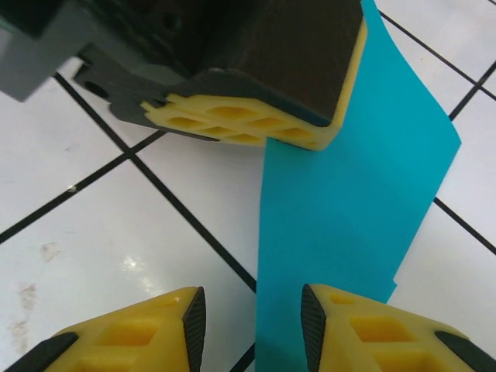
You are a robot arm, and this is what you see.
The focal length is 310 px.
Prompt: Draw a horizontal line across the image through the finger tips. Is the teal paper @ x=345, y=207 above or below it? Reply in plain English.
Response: In the image, the teal paper @ x=345, y=207 is above the finger tips.

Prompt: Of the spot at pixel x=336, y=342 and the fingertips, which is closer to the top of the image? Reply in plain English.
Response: The fingertips are nearer the top of the image than the spot at pixel x=336, y=342.

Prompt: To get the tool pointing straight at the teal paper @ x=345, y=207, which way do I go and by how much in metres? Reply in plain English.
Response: The planar move that aligns the end effector with the teal paper is 0.044 m to the right and 0.000 m up.

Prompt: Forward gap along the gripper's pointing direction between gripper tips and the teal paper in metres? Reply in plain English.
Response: For the fingertips to be even with the teal paper, the arm must advance 0.058 m.

